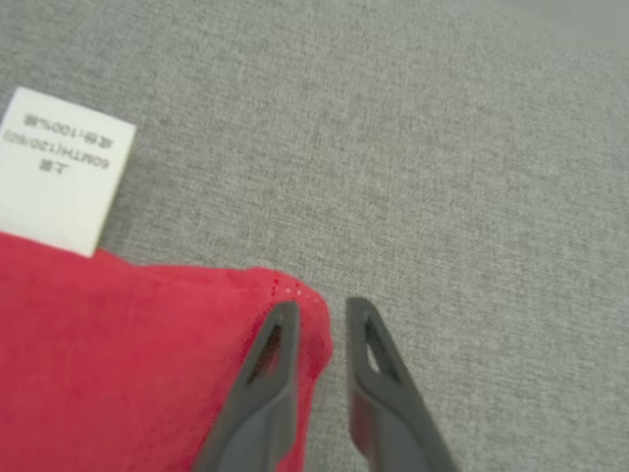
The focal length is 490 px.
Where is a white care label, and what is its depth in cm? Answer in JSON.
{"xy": [57, 157], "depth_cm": 10.5}
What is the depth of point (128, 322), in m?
0.10
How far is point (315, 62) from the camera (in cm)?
15.9
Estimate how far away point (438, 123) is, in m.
0.16
